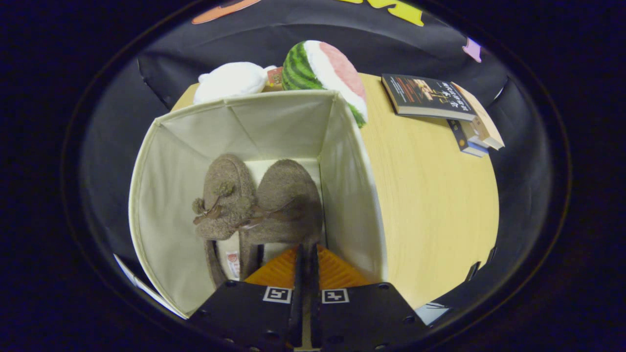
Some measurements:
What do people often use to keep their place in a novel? A bookmark
depth of the point near 229,81 0.195 meters
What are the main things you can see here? Slippers, a fabric bin, plush items, books, a table
Where along the depth axis is the watermelon-slice plush near 324,73, counting from the camera? 0.184 meters
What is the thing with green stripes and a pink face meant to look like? A slice of watermelon
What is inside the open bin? A pair of brown slippers
